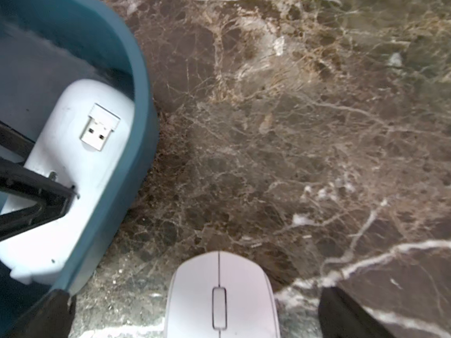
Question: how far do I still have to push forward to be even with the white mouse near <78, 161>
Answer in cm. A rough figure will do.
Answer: 7

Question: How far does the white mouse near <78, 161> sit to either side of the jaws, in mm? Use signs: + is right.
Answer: -64

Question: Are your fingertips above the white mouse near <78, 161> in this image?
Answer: no

